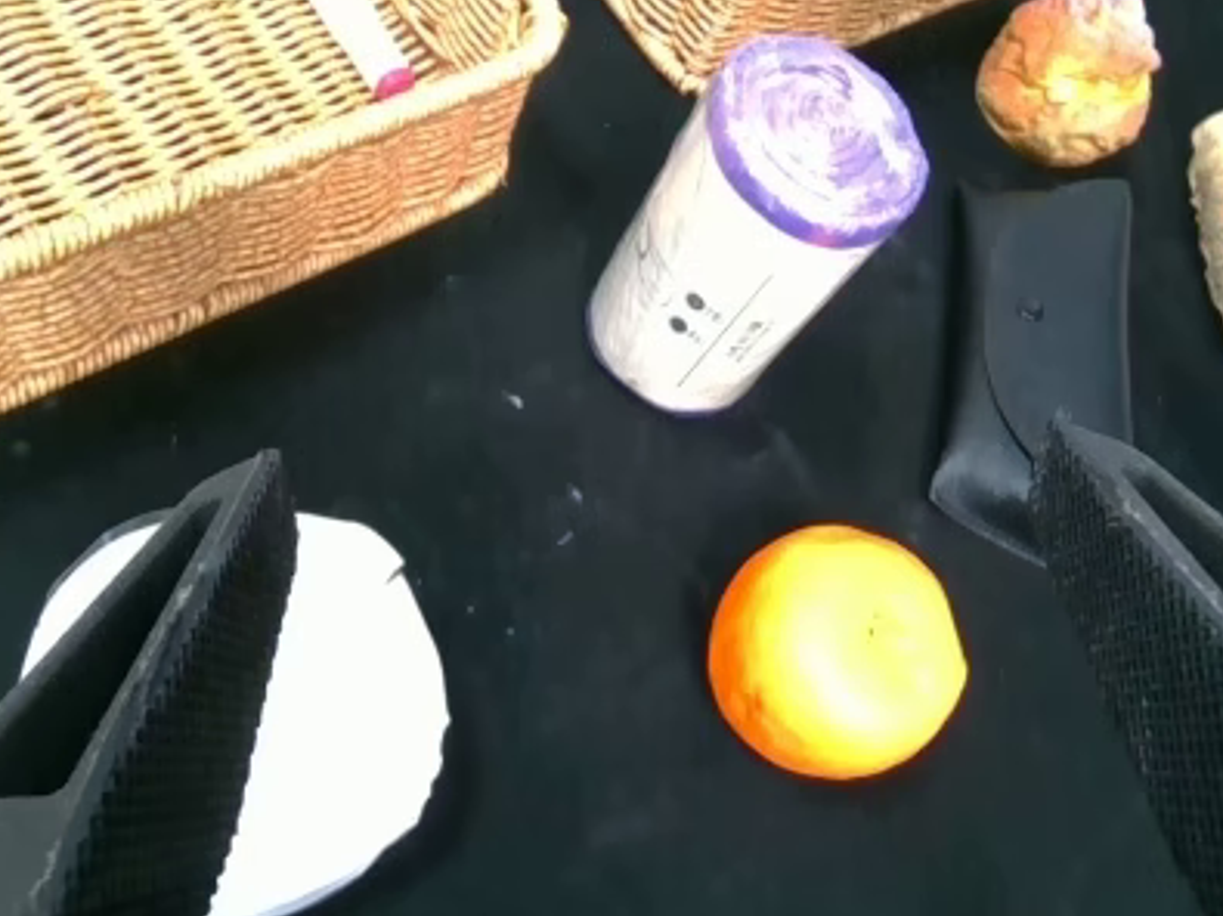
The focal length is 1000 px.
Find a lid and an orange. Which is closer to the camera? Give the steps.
Lid: pixel (339, 722), depth ≈ 24.8 cm
Orange: pixel (837, 648), depth ≈ 27.9 cm
Depths: 24.8 < 27.9
Closer to the camera: lid
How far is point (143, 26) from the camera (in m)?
0.325
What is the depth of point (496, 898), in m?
0.271
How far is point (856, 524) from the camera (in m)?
0.354
